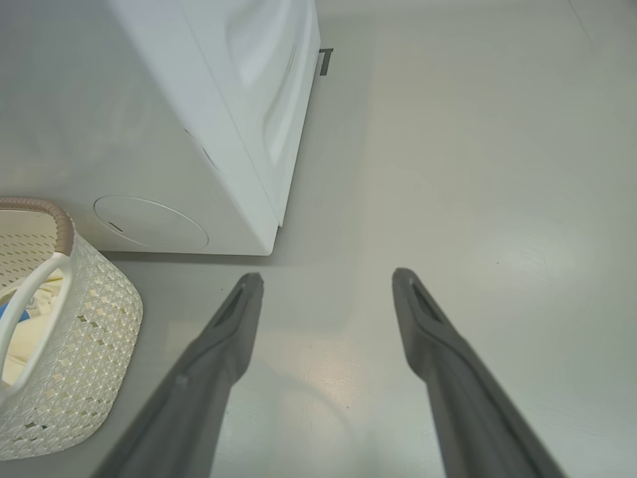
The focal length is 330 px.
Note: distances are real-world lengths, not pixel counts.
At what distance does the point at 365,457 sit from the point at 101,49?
33.7cm

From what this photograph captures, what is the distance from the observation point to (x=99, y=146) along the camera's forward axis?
0.23 m

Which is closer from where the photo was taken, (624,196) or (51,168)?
(51,168)

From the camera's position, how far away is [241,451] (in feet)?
0.96

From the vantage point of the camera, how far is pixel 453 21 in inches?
21.54

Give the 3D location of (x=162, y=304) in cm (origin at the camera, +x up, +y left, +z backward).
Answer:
(-7.5, 18.0, -37.9)

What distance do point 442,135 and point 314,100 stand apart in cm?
20.7

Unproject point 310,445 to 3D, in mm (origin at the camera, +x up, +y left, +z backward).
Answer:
(-181, 6, -283)

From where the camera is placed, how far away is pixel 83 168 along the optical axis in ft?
0.84

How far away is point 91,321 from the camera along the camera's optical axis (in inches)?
11.30

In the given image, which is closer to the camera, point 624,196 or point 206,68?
point 206,68

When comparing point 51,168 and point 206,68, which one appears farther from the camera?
point 51,168

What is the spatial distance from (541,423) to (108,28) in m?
0.40

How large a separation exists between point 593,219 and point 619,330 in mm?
121

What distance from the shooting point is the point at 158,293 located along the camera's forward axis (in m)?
0.39

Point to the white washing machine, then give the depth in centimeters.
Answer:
(182, 119), 20.0 centimeters

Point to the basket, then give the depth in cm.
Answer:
[83,345], 27.8 cm

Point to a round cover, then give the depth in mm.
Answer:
(150, 222), 324 mm

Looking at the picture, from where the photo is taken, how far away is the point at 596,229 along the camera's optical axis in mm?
328

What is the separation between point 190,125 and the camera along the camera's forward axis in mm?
206
